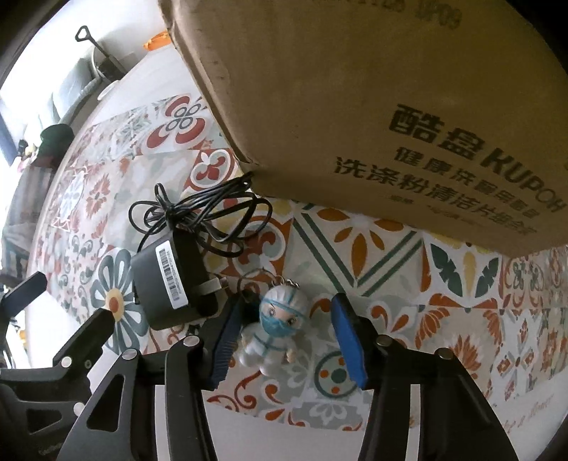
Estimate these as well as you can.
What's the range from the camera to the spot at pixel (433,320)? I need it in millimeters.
115

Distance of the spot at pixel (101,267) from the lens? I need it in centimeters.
15

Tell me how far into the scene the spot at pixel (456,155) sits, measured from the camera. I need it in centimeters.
6

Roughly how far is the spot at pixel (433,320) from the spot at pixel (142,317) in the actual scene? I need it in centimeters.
21

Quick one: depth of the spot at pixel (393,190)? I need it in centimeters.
10

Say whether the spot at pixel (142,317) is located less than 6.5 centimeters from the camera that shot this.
No

